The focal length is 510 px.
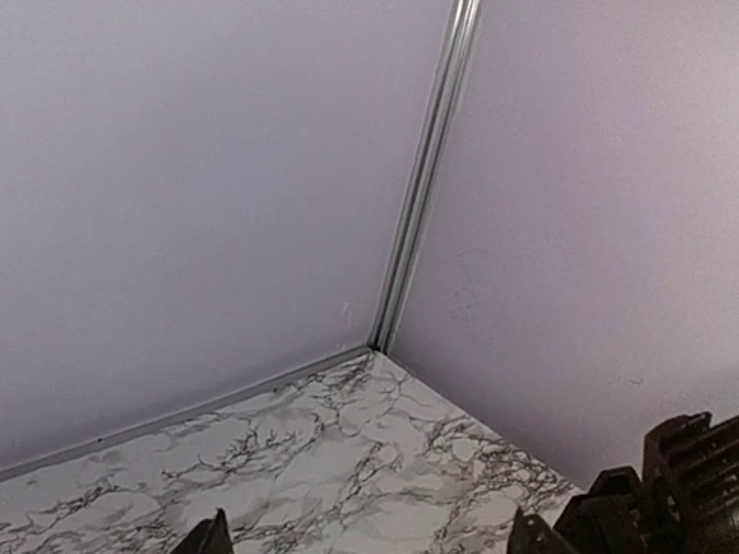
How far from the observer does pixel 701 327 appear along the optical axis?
0.591m

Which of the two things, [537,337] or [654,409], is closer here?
[654,409]

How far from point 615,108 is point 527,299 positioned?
31.9 centimetres

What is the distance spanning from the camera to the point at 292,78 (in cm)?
59.9

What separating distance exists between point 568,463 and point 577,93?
57.5cm

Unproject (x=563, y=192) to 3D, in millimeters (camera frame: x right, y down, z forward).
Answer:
(283, -124, 705)

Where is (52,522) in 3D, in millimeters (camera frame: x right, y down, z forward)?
(-351, 272, 449)

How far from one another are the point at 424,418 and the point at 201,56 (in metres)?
0.602

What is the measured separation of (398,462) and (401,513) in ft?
0.309

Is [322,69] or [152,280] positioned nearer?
[152,280]

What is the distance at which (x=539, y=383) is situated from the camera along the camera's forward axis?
780 mm

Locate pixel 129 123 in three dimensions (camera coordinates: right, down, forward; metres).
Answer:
(-0.249, -0.159, 0.477)

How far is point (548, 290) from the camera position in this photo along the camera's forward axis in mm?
747

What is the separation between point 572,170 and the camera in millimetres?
690

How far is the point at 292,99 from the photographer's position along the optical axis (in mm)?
615

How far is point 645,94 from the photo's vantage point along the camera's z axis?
0.595m

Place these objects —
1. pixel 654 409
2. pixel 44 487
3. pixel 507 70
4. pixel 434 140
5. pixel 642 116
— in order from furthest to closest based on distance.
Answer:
pixel 434 140, pixel 507 70, pixel 654 409, pixel 642 116, pixel 44 487

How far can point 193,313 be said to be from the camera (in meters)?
0.644

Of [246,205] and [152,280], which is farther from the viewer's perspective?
[246,205]

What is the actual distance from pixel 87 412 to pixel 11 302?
0.190 metres

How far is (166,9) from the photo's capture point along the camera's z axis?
446mm

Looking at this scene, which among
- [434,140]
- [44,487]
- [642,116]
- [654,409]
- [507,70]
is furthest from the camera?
[434,140]

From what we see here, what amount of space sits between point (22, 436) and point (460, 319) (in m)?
0.695
